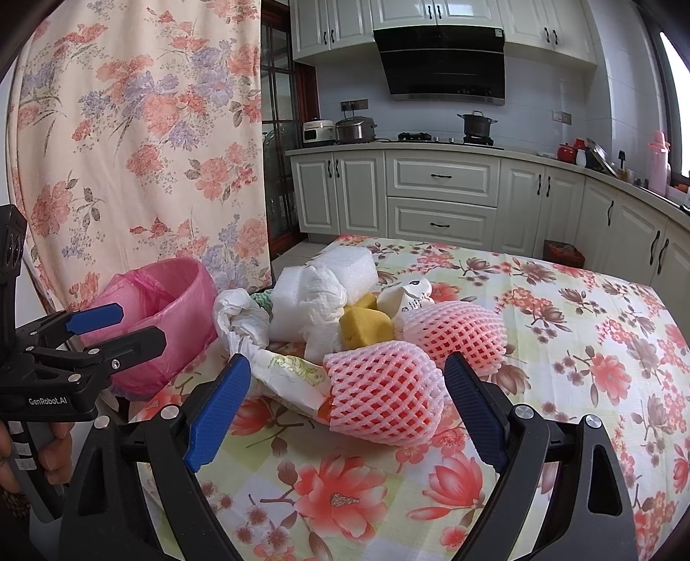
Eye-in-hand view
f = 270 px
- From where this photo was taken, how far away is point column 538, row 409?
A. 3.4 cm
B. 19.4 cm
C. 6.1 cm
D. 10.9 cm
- B
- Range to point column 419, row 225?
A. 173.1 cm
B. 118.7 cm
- A
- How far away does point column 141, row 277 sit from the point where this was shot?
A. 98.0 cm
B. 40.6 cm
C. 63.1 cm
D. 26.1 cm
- B
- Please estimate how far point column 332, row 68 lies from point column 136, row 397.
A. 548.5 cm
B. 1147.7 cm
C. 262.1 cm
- C
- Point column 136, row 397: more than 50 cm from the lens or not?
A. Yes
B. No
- B
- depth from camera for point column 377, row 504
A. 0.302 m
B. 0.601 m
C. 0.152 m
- C
